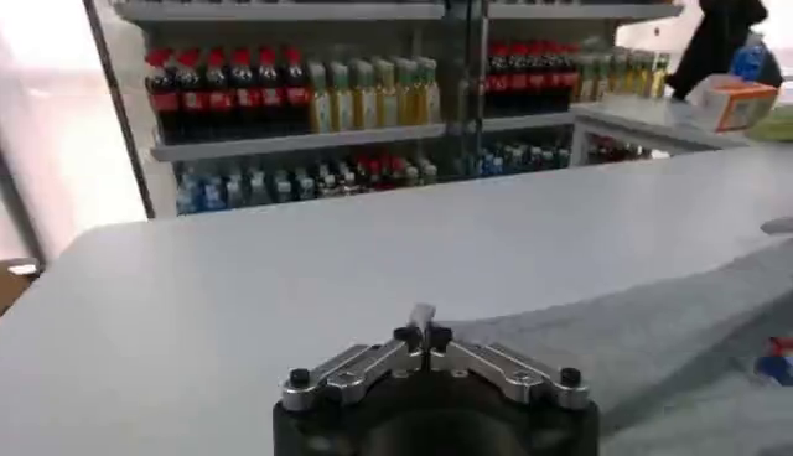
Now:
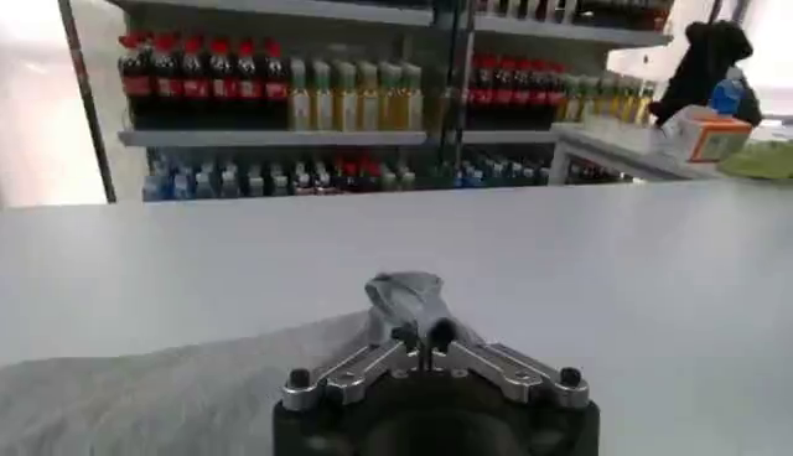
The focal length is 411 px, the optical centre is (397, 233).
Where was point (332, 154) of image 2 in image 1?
[353, 153]
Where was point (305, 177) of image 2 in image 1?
[330, 178]
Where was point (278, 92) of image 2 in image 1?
[299, 96]
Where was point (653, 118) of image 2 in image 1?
[669, 90]
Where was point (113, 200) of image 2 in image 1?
[152, 214]
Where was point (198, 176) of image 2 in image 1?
[228, 185]
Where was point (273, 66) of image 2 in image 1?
[293, 71]
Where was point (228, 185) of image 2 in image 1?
[257, 191]
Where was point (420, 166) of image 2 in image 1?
[442, 158]
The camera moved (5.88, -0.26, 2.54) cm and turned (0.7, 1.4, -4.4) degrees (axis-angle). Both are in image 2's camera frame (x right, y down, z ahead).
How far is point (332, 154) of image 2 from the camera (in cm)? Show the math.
Same point in image 1: (353, 153)
Lens distortion: small
With the camera's turn undone = (353, 153) rotated by (-0.7, -1.4, 4.4) degrees = (349, 154)
Parallax in x = 349 − 332 = 17 px
Pixels from centre = 349 − 397 = -48 px
Depth = (focal length × move right − pixels from centre × move ahead) / parallax = (411 × 5.88 − (-48) × 2.54) / 17 = (2416.68 − (-121.92)) / 17 = 2538.6 / 17 = 149.3 cm
